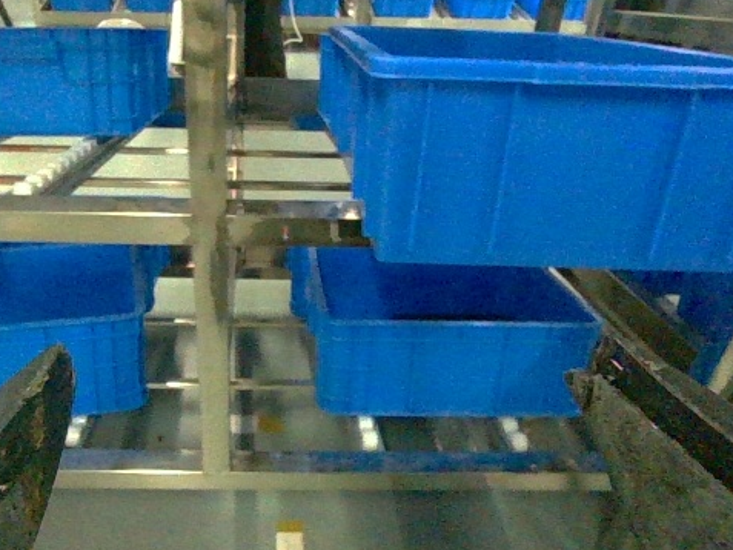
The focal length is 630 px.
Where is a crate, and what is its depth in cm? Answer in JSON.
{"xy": [0, 82], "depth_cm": 89.8}
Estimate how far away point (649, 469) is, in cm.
8.6
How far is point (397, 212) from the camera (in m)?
0.51
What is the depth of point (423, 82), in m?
0.47
